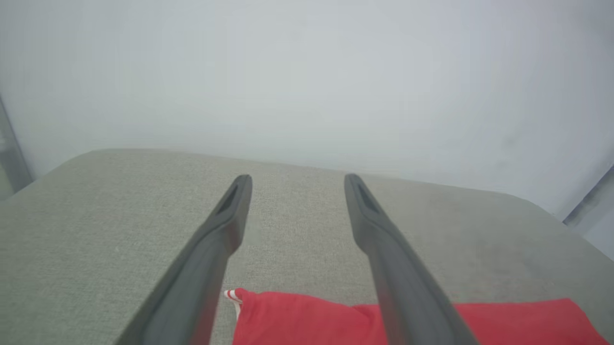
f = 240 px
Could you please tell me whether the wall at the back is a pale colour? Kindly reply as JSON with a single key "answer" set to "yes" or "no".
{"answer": "yes"}
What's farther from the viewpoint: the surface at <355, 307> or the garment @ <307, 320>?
The surface at <355, 307>.
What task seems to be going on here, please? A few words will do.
Handling or folding a red cloth
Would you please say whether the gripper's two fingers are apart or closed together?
Apart (open)
